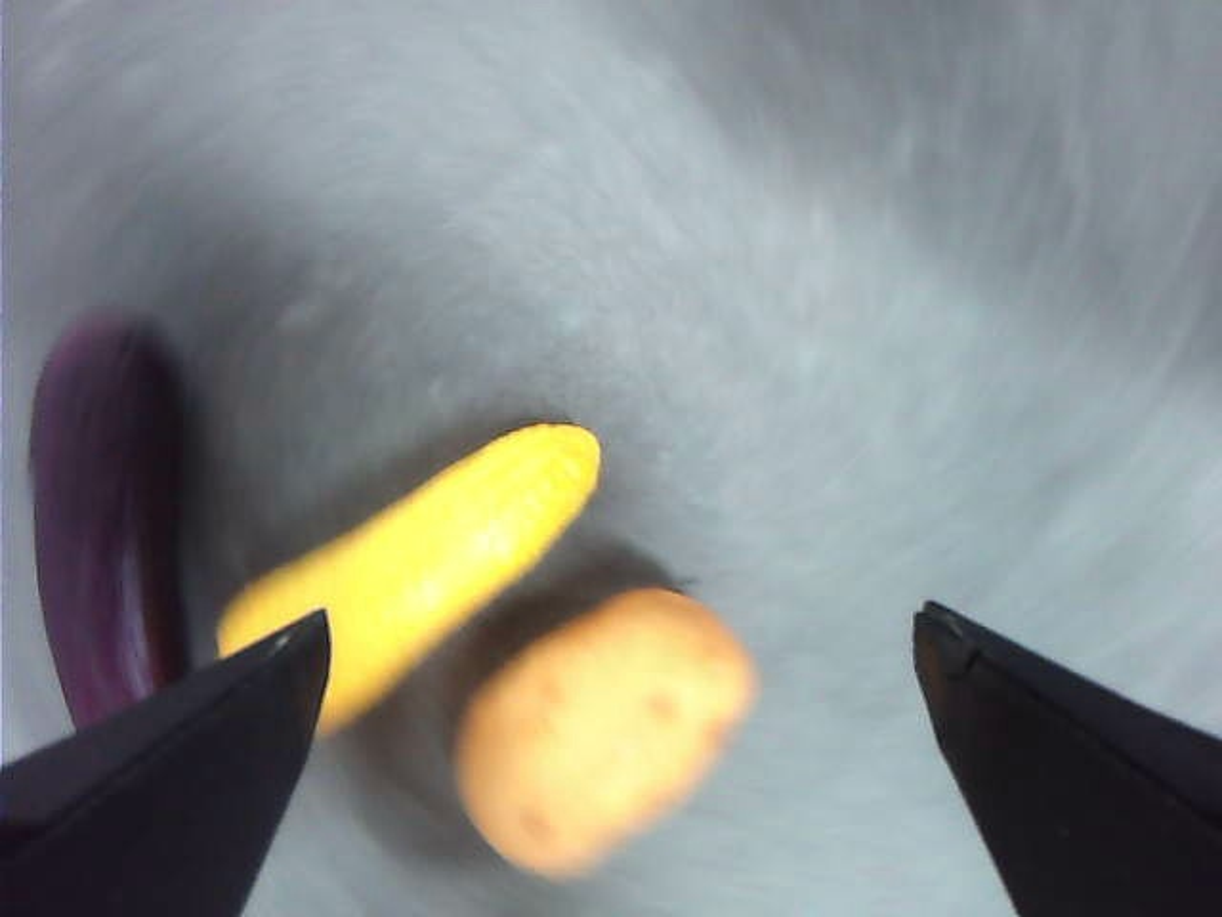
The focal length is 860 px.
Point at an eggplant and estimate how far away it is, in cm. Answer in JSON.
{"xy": [105, 505], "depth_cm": 26.6}
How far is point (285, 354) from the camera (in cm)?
31.6
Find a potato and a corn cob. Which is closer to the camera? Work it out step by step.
Potato: at (602, 726), depth ≈ 24.1 cm
Corn cob: at (430, 554), depth ≈ 26.8 cm
Depths: 24.1 < 26.8
Closer to the camera: potato
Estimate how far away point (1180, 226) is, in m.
0.350
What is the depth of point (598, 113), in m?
0.347
